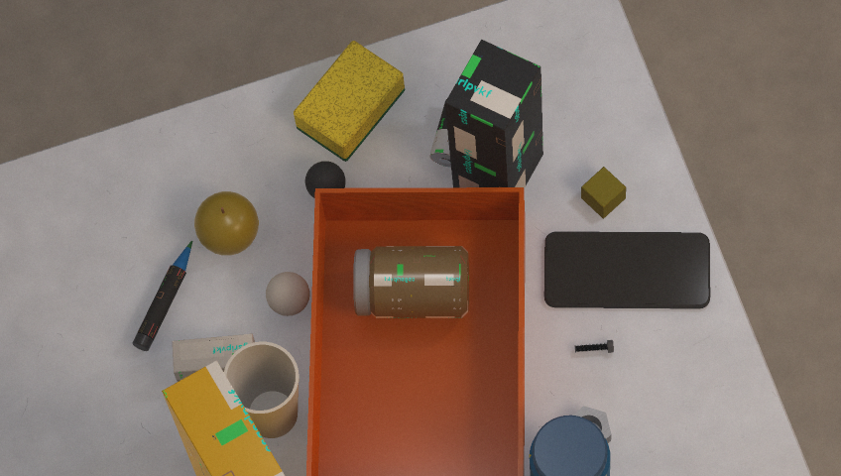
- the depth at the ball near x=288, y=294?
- around 2.82 m
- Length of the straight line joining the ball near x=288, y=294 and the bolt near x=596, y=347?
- around 0.30 m
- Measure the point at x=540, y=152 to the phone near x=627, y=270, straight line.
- around 0.15 m
